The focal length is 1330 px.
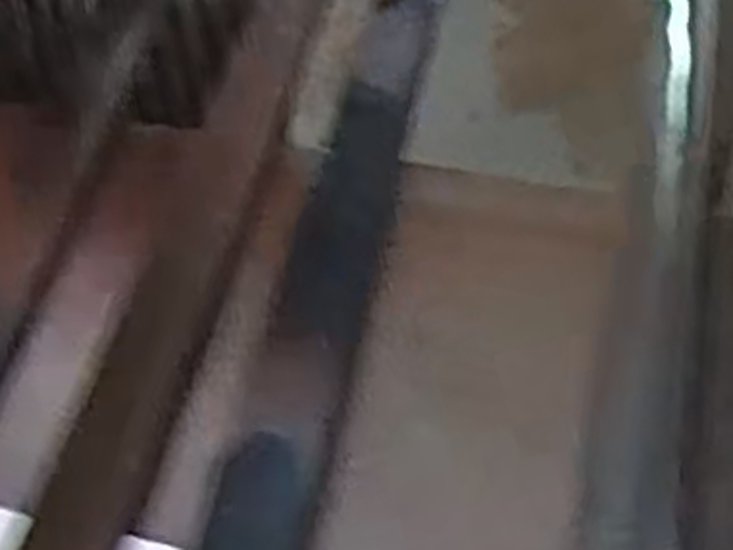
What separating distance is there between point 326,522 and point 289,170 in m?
0.170

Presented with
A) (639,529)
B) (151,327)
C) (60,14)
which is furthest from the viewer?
(60,14)

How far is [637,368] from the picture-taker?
533 mm

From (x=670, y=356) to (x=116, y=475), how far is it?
222mm

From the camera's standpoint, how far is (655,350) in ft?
1.757

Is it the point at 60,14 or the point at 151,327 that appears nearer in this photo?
the point at 151,327

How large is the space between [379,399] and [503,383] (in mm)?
50

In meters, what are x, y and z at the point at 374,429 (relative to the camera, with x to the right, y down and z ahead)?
(0.003, 0.061, 0.517)

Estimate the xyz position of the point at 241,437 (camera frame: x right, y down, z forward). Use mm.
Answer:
(-48, 63, 511)

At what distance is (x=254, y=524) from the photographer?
49.1 centimetres

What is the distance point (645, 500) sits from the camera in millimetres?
495

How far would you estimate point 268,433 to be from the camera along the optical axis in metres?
0.514

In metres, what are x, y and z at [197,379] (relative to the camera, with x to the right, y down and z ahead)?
(-0.067, 0.042, 0.525)

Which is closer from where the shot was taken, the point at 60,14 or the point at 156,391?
the point at 156,391

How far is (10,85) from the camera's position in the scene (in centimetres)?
84.4

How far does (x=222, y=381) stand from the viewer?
0.527 m

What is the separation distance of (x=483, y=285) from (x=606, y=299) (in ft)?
0.169

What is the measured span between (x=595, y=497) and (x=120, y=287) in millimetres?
214

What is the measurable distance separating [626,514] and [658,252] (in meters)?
0.123

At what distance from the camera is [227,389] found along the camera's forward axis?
526 mm

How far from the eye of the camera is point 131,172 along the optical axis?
583mm

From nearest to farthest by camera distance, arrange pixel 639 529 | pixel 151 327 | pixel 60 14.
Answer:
1. pixel 639 529
2. pixel 151 327
3. pixel 60 14

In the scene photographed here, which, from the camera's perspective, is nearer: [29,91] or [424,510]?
[424,510]
